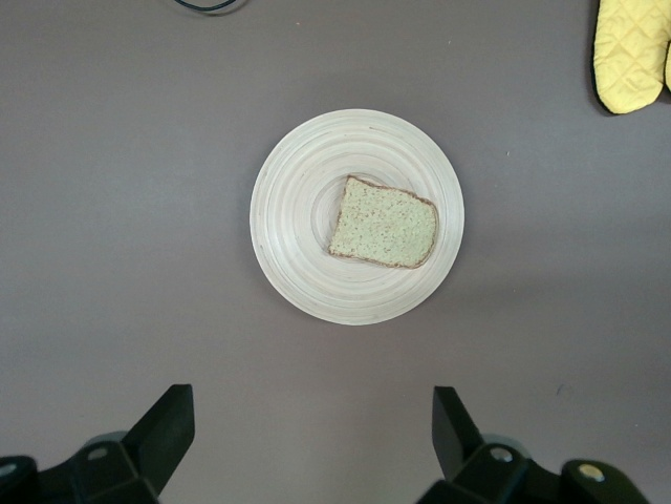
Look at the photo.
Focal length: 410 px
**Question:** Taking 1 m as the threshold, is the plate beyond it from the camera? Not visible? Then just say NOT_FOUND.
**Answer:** no

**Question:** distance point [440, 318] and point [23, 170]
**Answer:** roughly 0.671 m

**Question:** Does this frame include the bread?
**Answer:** yes

